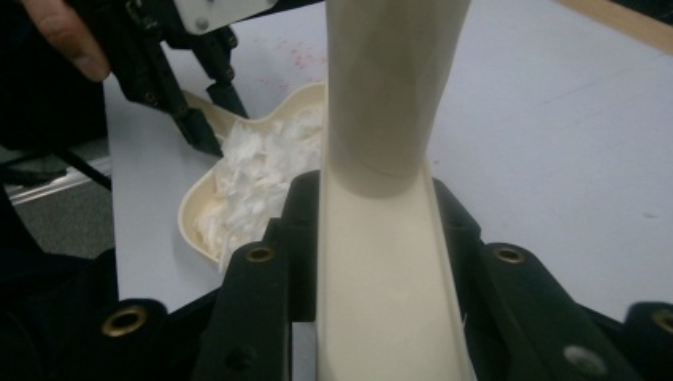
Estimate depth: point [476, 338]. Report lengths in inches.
That's 2.8 in.
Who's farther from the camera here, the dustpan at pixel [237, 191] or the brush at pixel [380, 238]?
The more distant is the dustpan.
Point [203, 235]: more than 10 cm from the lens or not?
Yes
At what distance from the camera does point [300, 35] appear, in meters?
0.374 m.
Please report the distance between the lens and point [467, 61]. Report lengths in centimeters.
About 33.0 cm from the camera.
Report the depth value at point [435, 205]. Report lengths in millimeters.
Its depth is about 85 mm.
